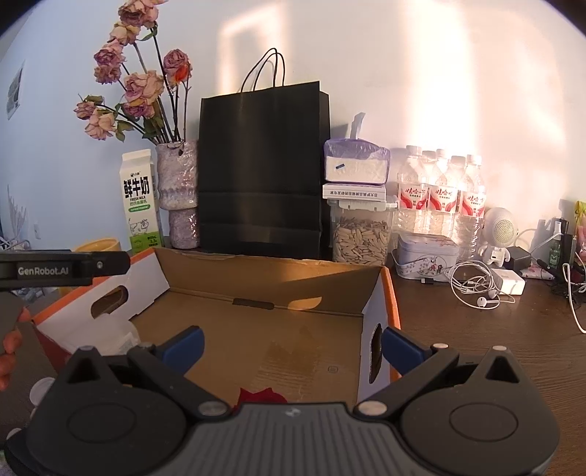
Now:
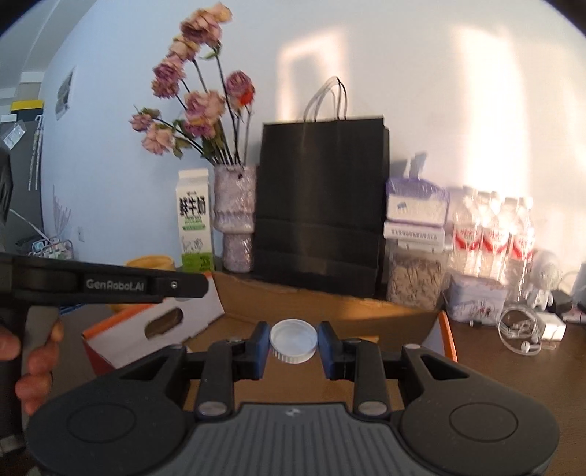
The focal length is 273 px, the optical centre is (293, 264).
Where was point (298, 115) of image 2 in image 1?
[238, 89]
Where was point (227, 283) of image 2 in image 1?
[167, 257]
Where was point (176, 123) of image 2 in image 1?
[118, 107]
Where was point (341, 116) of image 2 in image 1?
[279, 85]
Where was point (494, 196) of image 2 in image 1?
[440, 154]
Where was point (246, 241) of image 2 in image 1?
[191, 217]
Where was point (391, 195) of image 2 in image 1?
[328, 156]
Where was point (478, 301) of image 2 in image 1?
[428, 258]
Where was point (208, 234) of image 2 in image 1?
[153, 213]
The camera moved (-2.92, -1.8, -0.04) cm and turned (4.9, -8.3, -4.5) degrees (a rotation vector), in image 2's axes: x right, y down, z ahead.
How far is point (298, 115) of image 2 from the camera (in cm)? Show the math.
Match in image 1: (238, 89)
Lens distortion: too large to triangulate
Depth ≈ 56.6 cm
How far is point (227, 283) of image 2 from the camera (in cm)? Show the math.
Match in image 1: (167, 257)
Lens distortion: too large to triangulate
Depth ≈ 39.4 cm
